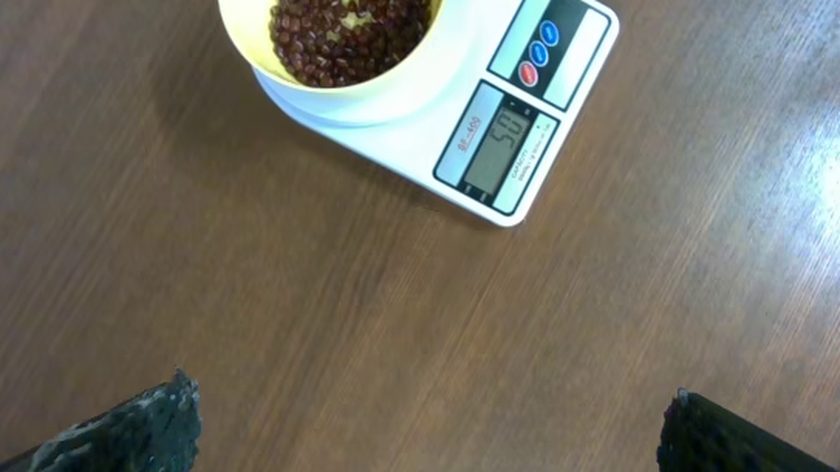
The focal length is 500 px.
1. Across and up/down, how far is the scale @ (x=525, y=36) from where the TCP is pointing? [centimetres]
Jog 5.3 centimetres right and 4.8 centimetres up.
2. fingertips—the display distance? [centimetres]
Distance is 23.6 centimetres.
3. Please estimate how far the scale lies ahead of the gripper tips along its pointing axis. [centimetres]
Approximately 26.2 centimetres.
